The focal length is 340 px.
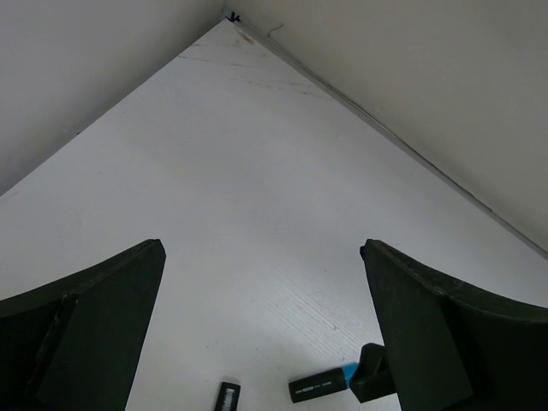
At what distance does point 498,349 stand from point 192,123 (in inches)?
20.27

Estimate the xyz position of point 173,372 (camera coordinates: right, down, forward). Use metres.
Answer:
(-0.124, 0.196, 0.401)

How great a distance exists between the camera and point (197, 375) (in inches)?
15.98

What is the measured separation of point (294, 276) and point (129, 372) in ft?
1.210

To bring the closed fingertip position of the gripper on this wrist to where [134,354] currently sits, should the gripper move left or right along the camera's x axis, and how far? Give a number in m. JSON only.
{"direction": "left", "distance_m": 0.045}

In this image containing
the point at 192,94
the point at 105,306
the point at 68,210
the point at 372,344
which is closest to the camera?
the point at 105,306

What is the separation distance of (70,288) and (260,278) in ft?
1.254

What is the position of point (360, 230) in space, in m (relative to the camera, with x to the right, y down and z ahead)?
(0.132, 0.032, 0.525)

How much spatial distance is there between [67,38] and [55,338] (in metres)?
0.454

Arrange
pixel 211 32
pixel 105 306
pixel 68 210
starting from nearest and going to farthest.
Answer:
pixel 105 306
pixel 68 210
pixel 211 32

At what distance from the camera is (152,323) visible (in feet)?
1.357

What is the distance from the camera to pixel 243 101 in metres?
0.556

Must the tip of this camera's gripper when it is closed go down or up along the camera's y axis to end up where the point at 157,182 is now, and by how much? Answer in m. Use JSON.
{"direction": "up", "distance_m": 0.055}

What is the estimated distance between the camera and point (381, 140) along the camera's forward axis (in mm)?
596

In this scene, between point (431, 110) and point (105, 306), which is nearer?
point (105, 306)

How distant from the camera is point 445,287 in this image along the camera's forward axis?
0.294 feet

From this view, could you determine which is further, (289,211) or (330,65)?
(330,65)

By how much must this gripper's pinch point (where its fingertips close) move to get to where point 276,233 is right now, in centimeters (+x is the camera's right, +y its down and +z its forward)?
(0.5, 1.7, 34.2)

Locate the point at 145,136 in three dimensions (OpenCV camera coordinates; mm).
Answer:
(-194, -109, 493)

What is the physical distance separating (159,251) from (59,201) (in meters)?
0.372

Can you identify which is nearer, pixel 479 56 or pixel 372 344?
pixel 372 344

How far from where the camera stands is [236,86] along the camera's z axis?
56.3cm

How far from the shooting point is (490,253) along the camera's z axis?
569 millimetres

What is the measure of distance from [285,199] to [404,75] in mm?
273

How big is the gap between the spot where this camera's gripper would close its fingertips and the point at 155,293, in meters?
0.050

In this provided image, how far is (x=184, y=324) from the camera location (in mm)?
421

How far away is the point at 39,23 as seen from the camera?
1.203ft
